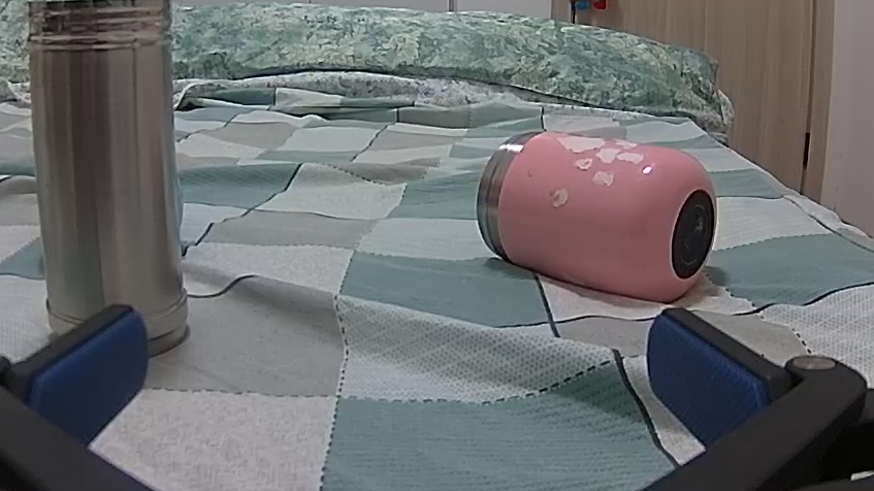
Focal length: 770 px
Q: Starting from the middle of the photo, should the arm slide left or right to touch the pink cup?
A: right
Q: Mirror this picture across its vertical midline: is the pink cup now left or right of centre?
A: left
